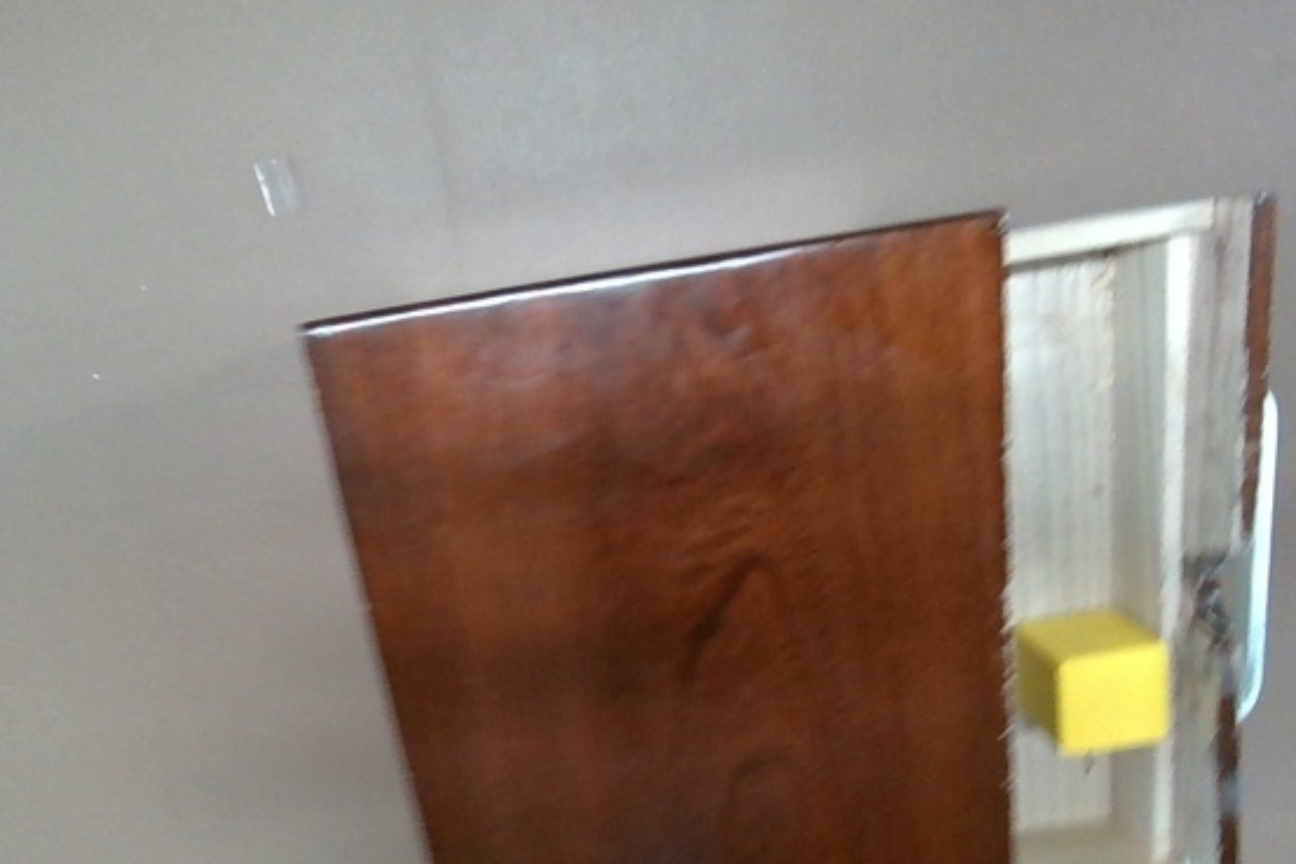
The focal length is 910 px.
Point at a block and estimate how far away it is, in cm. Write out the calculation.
Position in the image: (1090, 668)
Endpoints: (1086, 612), (1101, 749)
Span in pixels = √((1101 − 1086)² + (749 − 612)²) = 138 px
Physical span ≈ 6.6 cm
Distance from the camera = focal length × physical span ÷ span in pixels = 910 × 6.6 ÷ 138 = 43.5 cm
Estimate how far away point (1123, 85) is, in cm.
48.4
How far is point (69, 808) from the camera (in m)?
0.649
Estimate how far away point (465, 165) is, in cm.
51.0
